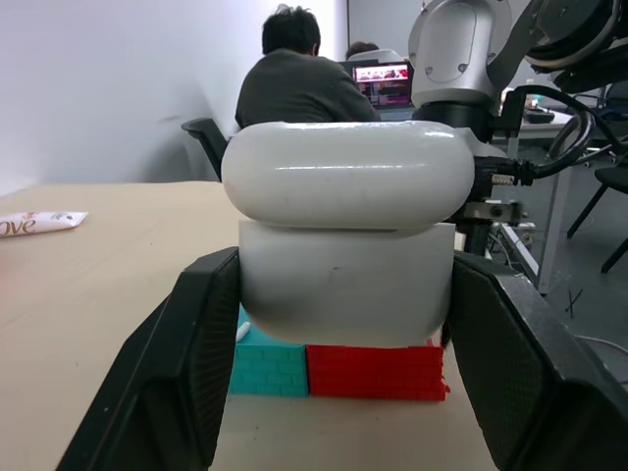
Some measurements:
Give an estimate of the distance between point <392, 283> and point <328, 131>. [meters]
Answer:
That's roughly 0.037 m.
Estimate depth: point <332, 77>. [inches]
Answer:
It's roughly 43.7 in from the lens.
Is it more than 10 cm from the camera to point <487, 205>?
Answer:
Yep
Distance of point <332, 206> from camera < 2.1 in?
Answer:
Nope
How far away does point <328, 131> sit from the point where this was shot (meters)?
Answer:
It's 0.084 m away.
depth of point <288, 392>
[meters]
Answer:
It's about 0.238 m away.
